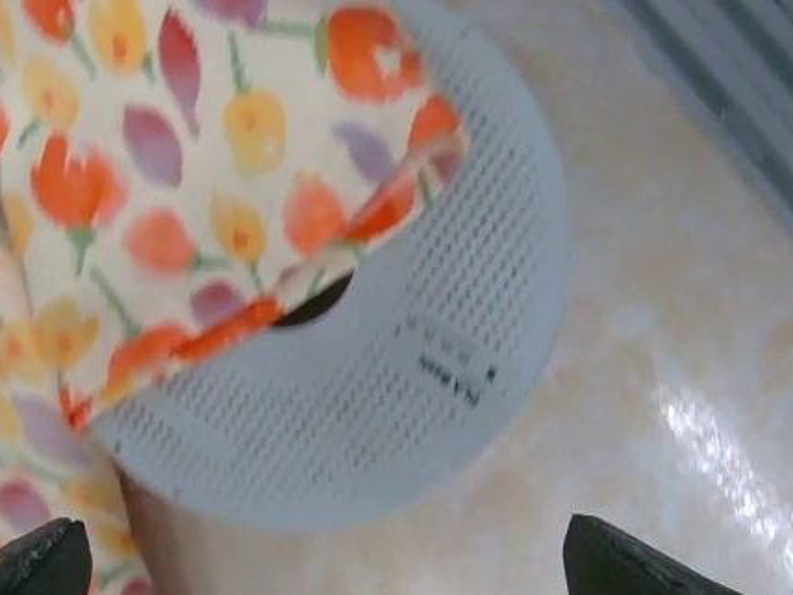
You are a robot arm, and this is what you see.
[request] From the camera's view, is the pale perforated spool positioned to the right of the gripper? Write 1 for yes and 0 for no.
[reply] 0
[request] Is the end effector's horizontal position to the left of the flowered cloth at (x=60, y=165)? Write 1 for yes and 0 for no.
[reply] 0
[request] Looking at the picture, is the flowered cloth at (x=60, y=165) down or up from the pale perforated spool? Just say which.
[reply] Up.
